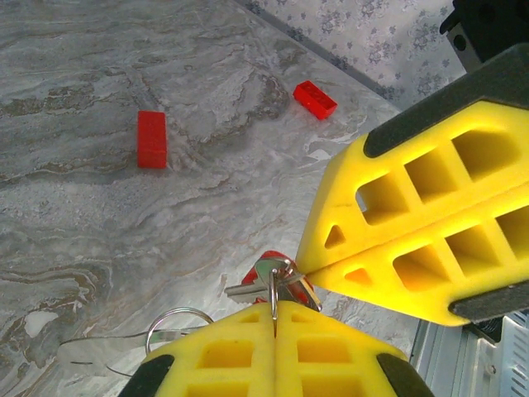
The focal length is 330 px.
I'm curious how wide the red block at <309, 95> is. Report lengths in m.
0.036 m
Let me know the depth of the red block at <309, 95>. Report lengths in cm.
49.4 cm
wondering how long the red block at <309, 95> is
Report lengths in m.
0.067 m
